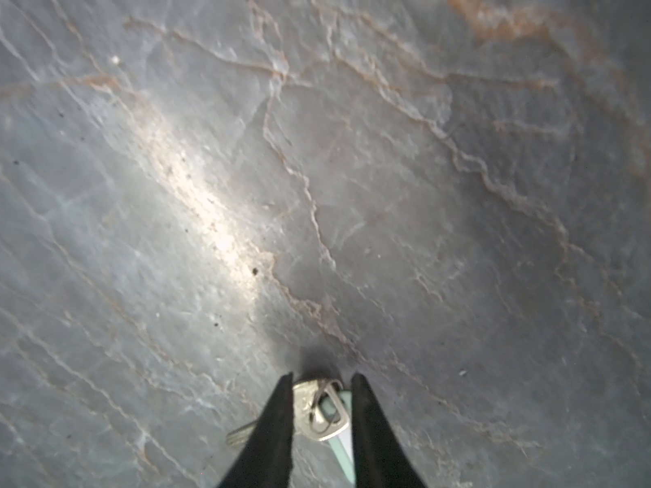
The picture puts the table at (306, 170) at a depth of 8.5 cm.
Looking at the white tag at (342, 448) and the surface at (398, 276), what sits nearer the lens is the surface at (398, 276).
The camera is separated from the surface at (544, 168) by 8.5 cm.
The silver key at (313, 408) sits 10.7 cm from the camera.
